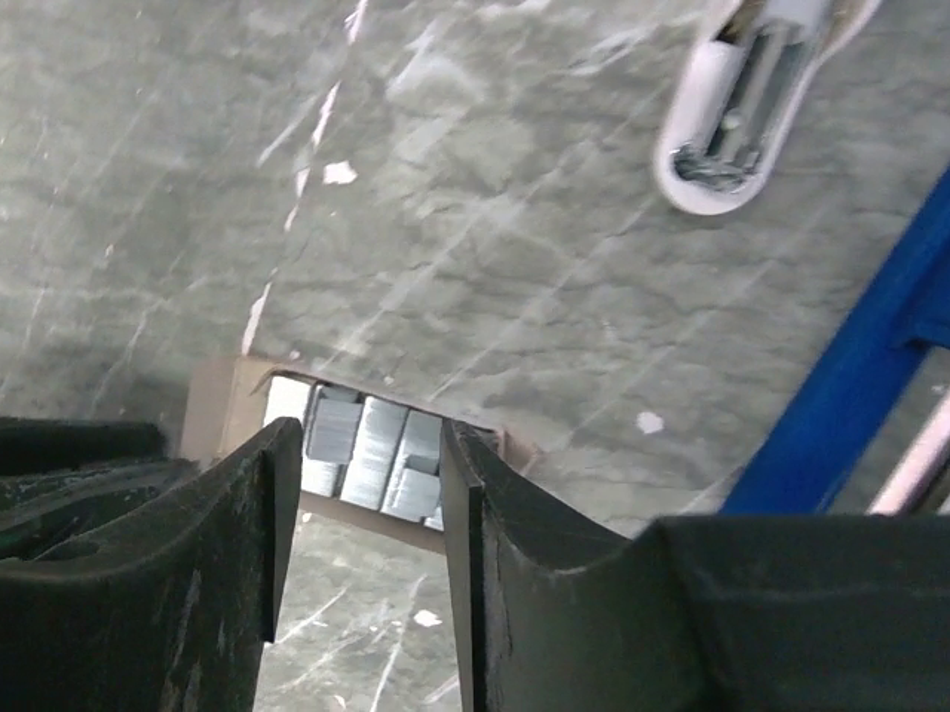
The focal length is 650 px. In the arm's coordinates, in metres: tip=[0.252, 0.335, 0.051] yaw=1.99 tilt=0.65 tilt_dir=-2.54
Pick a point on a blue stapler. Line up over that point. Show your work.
Blue stapler: pixel (935, 304)
Spot straight below the gripper: (395, 383)
Gap right in the picture ≈ 0.132 m
Gap up in the picture ≈ 0.028 m
Picture right, in the arm's axes = (cos(yaw), sin(yaw)) = (cos(1.99), sin(1.99)) = (-0.407, 0.913)
Picture up, in the arm's axes = (-sin(yaw), cos(yaw)) = (-0.913, -0.407)
Move = gap right × picture right + gap up × picture up = 0.132 × (-0.407, 0.913) + 0.028 × (-0.913, -0.407) = (-0.079, 0.109) m
New position = tip + move = (0.252, 0.335) + (-0.079, 0.109) = (0.173, 0.444) m
Length of the move = √((-0.079)² + 0.109²) = 0.135 m
Lined up to begin with (within 0.02 m)? 0.135 ≥ 0.02, so no
